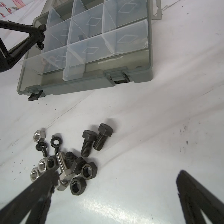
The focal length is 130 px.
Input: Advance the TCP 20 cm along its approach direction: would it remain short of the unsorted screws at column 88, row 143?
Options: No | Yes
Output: No
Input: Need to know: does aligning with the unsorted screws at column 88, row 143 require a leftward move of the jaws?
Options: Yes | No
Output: Yes
